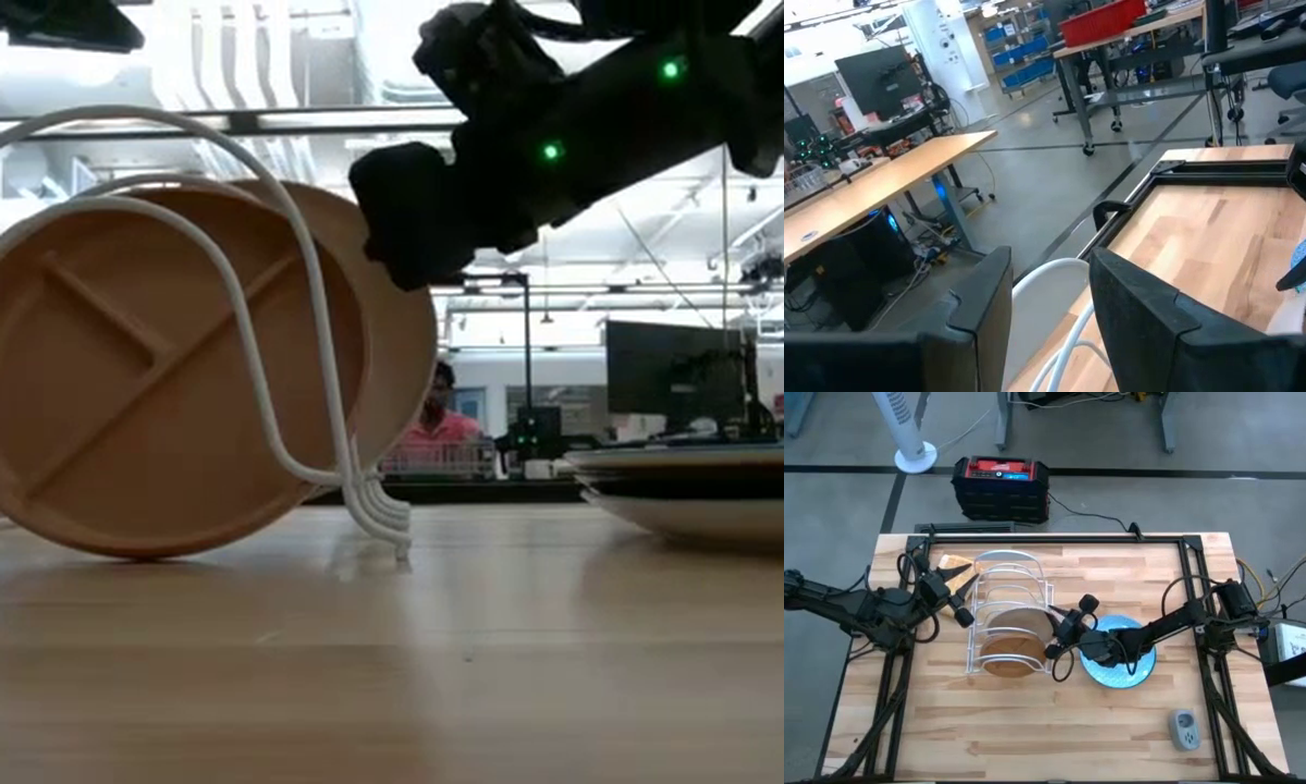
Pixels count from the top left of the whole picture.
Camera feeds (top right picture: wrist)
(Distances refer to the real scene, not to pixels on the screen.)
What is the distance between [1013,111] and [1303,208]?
213.47 inches

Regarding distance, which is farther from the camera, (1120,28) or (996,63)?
(996,63)

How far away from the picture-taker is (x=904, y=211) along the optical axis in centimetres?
317.2

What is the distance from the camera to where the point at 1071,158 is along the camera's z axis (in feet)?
11.489

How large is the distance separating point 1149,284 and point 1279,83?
110.46 inches

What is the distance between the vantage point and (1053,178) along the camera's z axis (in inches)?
126.43

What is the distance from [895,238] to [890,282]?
0.317 m

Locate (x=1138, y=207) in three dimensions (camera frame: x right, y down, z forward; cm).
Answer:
(19.0, 2.4, 73.5)

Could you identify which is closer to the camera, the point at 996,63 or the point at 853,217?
the point at 853,217

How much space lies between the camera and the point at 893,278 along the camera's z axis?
7.952 ft

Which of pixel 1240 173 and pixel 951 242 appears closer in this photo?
pixel 1240 173

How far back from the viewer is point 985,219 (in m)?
2.909

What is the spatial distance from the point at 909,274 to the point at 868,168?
0.801 m

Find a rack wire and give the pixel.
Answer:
[1054,264]

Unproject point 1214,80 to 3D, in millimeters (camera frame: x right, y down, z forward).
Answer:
(526, -358, 1138)

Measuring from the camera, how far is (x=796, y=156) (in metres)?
2.486

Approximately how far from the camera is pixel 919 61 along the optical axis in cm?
281.8

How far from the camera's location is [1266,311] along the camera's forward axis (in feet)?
1.449
